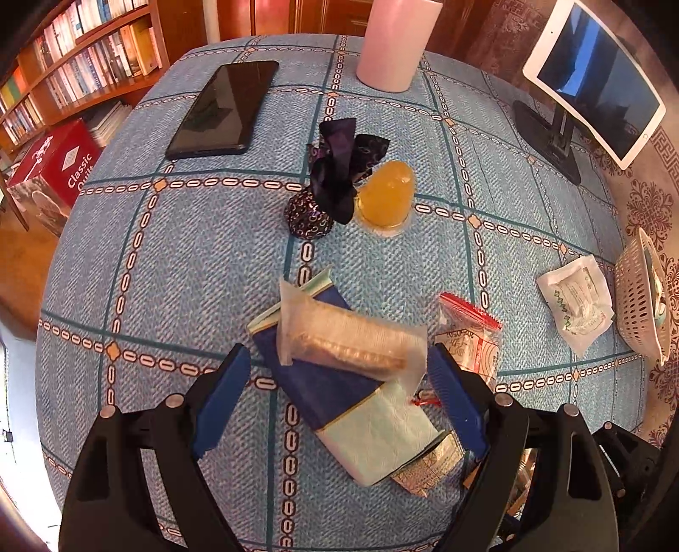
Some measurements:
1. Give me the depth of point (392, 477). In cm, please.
The camera is 11.9cm from point (392, 477).
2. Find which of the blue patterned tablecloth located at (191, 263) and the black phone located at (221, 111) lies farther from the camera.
The black phone is farther.
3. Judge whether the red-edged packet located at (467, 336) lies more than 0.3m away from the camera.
no
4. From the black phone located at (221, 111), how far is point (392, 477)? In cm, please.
The distance is about 31.1cm.
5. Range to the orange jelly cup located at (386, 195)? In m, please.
I'd say 0.147m.
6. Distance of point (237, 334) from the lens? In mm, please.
I'd estimate 138mm.
